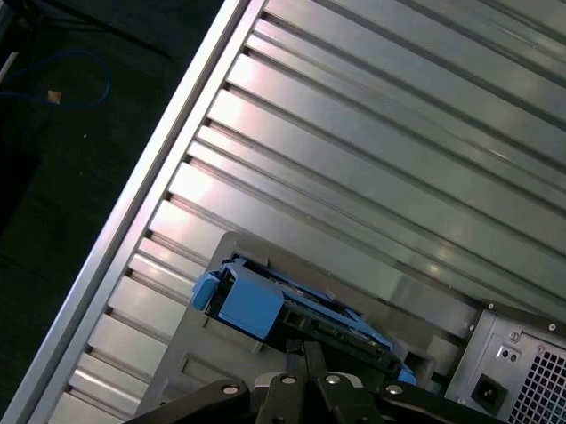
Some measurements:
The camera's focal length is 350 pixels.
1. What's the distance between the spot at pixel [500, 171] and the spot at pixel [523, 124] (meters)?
0.054 m
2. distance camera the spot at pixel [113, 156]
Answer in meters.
1.166 m
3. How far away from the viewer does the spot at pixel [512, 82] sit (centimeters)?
34.9 cm
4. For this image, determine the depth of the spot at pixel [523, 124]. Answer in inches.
13.7 in
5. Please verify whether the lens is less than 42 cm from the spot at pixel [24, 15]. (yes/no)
No
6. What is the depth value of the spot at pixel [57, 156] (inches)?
45.8 in
